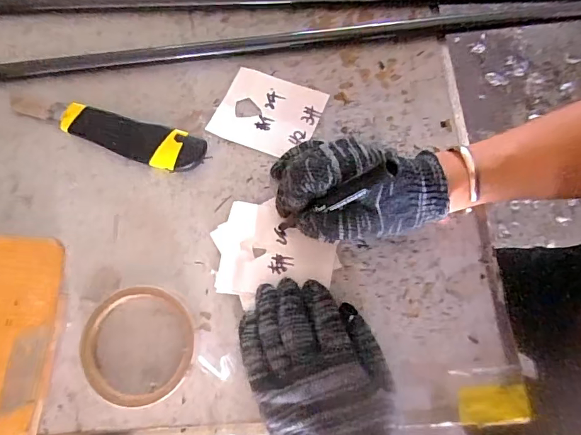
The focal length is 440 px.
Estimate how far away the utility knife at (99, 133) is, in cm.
41.9
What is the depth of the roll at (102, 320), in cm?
36.2
